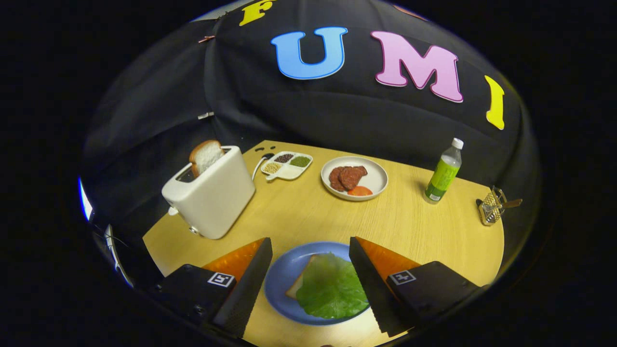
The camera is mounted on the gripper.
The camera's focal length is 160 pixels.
### What depth does the camera see the blue plate at (282, 274) at? [m] Digits only.
0.233

### What depth does the camera see the toaster at (212, 197) at? [m] Digits only.
0.275

### What depth does the camera see the point at (253, 85) at? [m] Digits only.
0.603

### What depth does the camera see the point at (379, 75) at? [m] Digits only.
0.398

### What depth does the camera see the point at (409, 281) at? [m] Digits only.
0.056

### What depth does the camera see the point at (209, 135) at? [m] Digits only.
0.774

